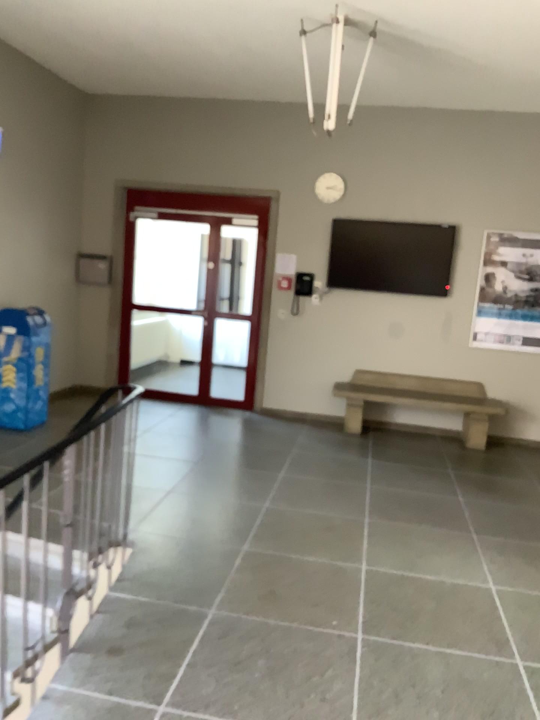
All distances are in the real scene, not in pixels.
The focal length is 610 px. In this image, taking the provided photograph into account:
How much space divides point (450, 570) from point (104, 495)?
1955 mm

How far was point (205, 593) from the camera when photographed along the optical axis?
2.98 m

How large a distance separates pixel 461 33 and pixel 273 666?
4.16m

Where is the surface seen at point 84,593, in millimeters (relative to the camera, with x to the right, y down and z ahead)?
(-813, 1063, 2676)

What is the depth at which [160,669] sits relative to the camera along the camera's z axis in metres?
2.40

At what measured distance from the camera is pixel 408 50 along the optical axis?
4.69m

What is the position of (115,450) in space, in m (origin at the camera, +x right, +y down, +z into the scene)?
(-0.72, 0.46, 2.83)

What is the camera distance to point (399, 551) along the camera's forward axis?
141 inches

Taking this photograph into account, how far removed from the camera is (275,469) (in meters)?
4.89

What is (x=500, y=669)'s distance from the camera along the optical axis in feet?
8.46

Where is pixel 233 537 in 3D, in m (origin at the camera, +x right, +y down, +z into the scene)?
(-0.21, 1.10, 3.61)

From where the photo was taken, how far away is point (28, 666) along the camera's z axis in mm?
2207

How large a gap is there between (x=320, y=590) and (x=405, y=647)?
53 cm

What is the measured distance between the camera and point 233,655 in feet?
8.29

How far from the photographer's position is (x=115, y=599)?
2.87 m
